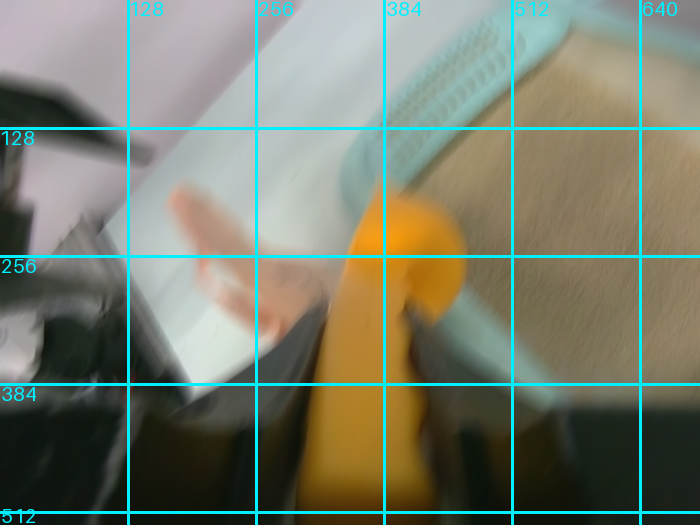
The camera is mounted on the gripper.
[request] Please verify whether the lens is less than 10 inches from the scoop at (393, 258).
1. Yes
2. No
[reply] 1
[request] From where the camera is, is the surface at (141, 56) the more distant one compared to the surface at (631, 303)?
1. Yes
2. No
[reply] 1
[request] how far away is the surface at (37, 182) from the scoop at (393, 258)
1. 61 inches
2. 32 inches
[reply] 2
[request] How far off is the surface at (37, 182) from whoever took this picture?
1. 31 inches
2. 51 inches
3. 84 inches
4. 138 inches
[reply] 1
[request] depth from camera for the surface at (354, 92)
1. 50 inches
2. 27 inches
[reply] 2
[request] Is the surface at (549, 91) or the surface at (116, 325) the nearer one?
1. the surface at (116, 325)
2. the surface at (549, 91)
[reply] 2
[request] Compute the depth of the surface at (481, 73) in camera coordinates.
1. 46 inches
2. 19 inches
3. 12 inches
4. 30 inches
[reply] 2
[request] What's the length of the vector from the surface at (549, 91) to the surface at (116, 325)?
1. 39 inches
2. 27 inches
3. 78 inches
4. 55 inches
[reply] 2
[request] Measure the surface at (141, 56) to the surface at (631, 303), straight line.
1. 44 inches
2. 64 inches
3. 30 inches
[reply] 3
